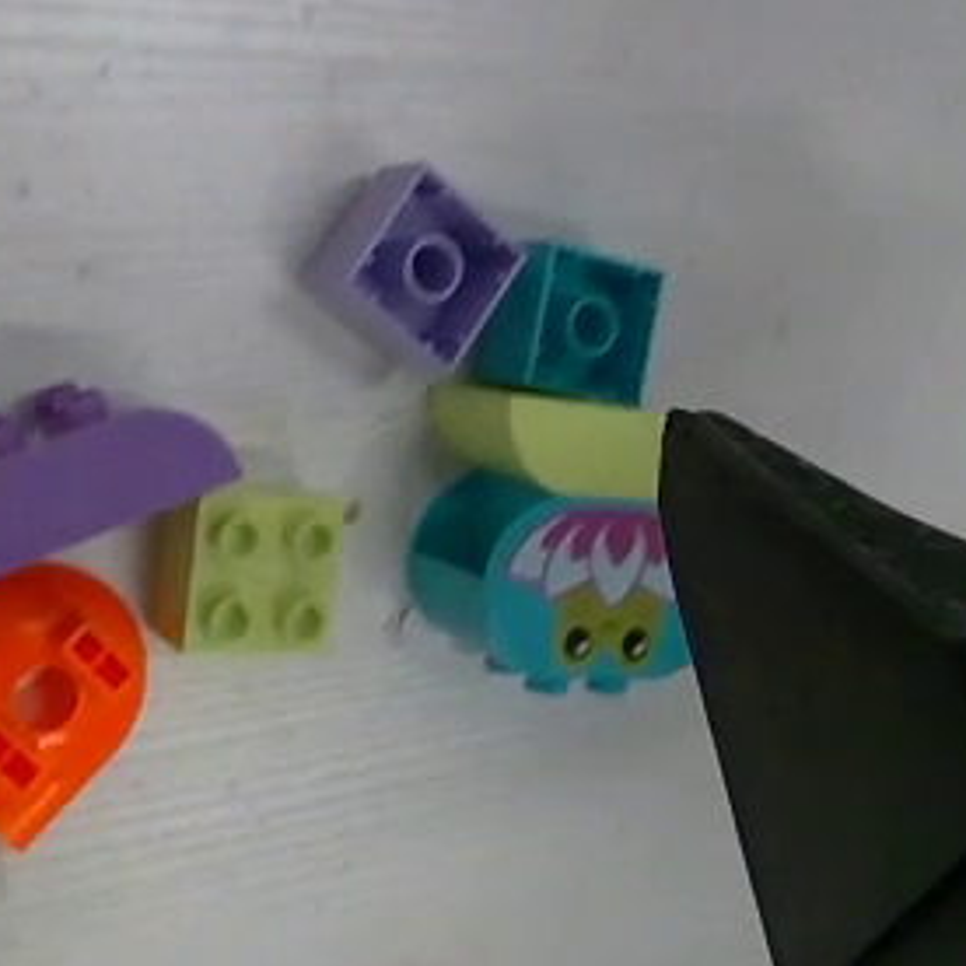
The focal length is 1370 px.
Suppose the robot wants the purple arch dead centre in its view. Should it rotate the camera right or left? Left.
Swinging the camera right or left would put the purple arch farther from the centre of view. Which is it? Right.
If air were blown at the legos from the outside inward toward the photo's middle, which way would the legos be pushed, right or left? Right.
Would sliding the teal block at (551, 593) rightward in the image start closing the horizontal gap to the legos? No.
